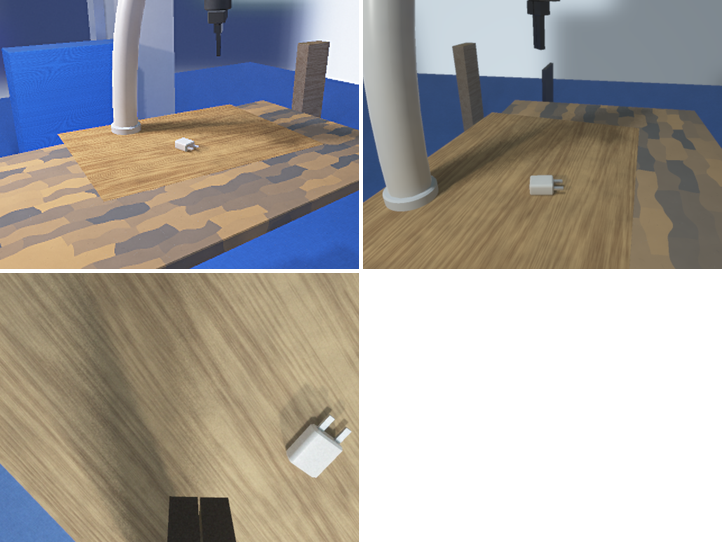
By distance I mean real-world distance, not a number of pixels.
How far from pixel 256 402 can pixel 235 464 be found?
72 mm

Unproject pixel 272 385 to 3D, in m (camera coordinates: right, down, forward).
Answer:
(0.093, -0.021, 0.388)

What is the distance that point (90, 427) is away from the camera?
414 mm

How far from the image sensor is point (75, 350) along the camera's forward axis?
1.266 ft

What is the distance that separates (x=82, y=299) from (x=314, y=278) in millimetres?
214

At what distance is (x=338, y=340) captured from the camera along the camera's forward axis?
14.54 inches

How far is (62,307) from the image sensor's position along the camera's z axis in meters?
0.372

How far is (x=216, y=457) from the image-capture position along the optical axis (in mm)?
419

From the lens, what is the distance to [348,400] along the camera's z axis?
0.389 m

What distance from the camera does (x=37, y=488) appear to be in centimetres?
44.3

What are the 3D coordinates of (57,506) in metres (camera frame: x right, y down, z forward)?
(-0.139, 0.113, 0.450)

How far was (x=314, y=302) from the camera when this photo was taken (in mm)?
358

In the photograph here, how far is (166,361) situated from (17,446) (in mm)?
189

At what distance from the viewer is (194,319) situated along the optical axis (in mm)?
370

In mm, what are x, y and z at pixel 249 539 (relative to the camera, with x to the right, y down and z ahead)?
(80, 152, 453)
